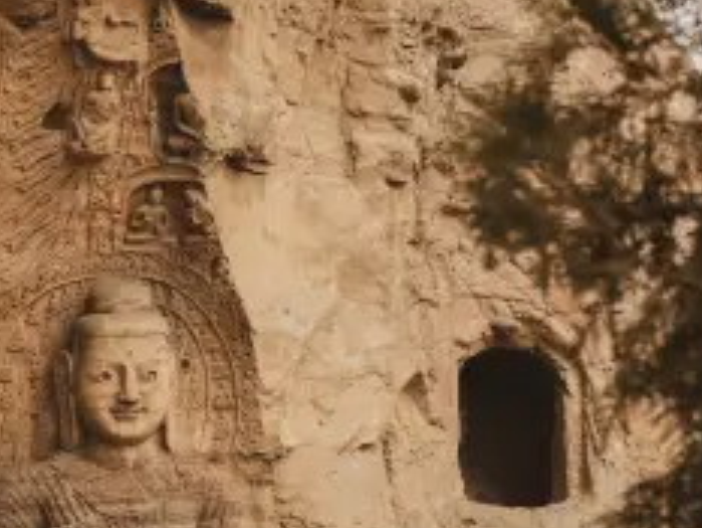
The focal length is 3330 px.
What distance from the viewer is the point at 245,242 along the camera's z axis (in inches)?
730

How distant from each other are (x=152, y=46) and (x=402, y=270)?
9.75 feet

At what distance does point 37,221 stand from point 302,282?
5.31 feet

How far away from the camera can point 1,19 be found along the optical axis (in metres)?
17.8

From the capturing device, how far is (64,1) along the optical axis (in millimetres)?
17841

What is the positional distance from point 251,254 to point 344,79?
1668mm

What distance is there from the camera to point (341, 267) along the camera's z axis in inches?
760

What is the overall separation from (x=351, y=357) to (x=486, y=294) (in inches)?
120

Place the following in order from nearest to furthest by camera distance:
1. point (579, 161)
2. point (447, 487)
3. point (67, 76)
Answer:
point (579, 161) < point (67, 76) < point (447, 487)

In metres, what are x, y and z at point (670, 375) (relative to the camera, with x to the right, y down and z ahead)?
(0.78, 0.27, 8.18)

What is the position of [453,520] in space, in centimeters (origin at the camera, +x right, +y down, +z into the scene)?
(66, 164, 2138)

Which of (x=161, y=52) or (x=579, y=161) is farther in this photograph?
(x=161, y=52)

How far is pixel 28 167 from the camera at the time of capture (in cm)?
1818

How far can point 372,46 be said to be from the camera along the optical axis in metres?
19.9

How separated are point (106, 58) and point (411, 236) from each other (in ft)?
10.7

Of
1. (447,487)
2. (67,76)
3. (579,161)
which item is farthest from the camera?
(447,487)

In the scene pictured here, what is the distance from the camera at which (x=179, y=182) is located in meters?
18.1

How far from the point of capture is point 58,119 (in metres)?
18.1

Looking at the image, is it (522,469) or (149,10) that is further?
(522,469)

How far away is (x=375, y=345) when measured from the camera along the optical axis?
1946cm

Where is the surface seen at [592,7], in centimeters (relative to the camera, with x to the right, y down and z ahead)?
(59, -63, 815)

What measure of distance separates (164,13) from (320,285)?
203cm
